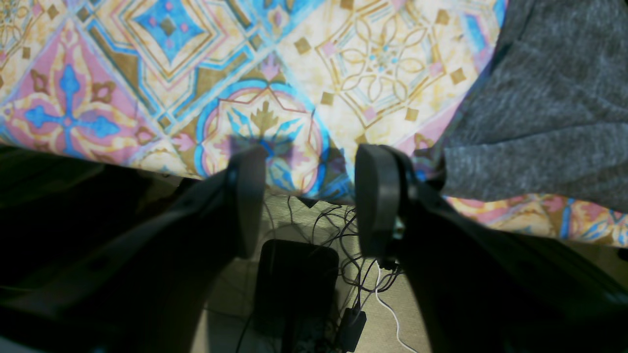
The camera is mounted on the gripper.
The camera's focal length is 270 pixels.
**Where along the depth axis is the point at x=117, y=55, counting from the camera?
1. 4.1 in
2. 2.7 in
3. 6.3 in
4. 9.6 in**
3

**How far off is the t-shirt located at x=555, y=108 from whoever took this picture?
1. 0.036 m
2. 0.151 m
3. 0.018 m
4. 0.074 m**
2

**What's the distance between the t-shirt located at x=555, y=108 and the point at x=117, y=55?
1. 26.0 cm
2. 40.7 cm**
1

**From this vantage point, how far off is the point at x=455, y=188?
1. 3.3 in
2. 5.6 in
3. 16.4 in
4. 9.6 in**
2

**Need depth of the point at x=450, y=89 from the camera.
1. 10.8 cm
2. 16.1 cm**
2

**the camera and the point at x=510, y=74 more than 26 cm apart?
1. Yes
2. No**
2

